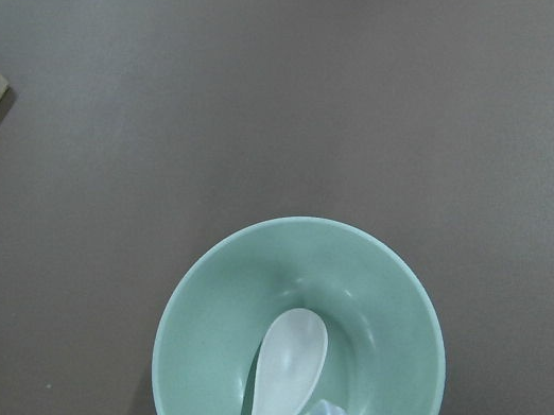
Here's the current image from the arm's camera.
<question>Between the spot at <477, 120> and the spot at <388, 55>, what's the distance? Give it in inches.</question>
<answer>Approx. 3.2 in</answer>
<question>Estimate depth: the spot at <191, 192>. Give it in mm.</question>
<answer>Approx. 337 mm</answer>
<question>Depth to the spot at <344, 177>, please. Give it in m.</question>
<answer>Approx. 0.320 m</answer>
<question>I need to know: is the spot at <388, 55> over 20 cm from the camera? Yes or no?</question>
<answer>Yes</answer>
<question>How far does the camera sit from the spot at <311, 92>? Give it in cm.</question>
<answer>Approx. 35.6 cm</answer>
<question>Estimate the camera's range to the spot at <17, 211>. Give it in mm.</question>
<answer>Approx. 360 mm</answer>
